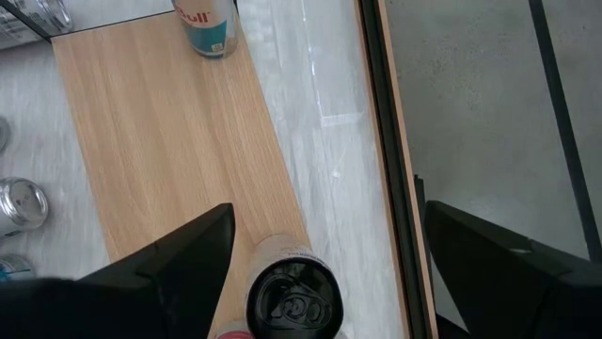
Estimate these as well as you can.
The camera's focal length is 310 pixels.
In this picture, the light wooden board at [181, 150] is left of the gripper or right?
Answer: left
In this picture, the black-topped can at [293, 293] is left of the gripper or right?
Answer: left
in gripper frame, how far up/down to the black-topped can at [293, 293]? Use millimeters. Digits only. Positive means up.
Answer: -64
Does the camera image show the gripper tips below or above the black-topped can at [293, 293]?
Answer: above
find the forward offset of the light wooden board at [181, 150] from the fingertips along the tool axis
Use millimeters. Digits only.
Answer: 212
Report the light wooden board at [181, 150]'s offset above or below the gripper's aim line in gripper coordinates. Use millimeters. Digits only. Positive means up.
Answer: -38
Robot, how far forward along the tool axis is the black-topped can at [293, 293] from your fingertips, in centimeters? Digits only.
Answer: 3.4
